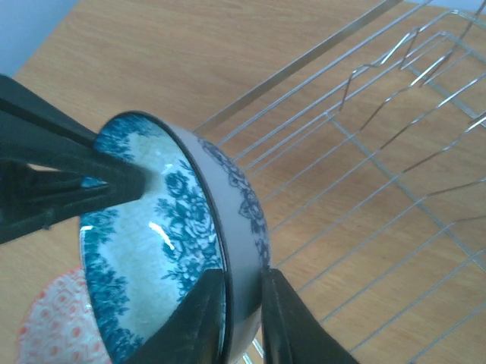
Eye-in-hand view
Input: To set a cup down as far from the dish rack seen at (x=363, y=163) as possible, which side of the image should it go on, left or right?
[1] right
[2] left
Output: 2
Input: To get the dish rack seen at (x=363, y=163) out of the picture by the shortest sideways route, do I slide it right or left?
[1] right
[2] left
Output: 1
